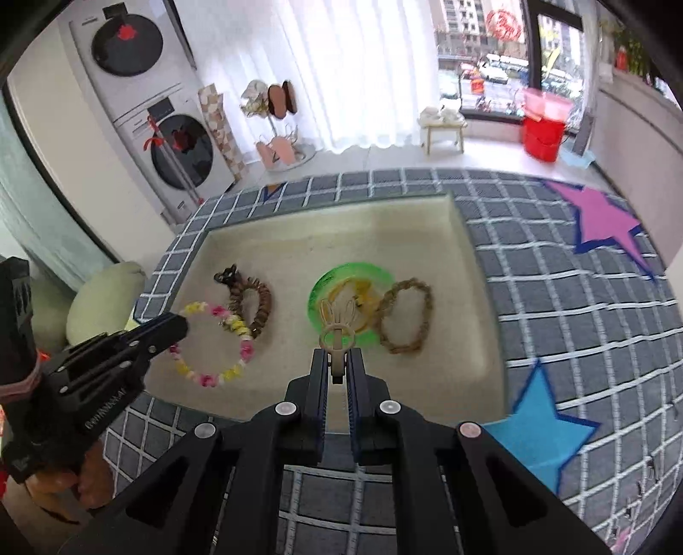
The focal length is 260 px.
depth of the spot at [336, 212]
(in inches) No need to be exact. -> About 10 inches
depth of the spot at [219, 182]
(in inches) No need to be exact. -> About 61 inches
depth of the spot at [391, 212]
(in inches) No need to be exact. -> About 10 inches
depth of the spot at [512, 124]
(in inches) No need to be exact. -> About 48 inches
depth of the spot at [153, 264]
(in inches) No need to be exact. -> About 34 inches
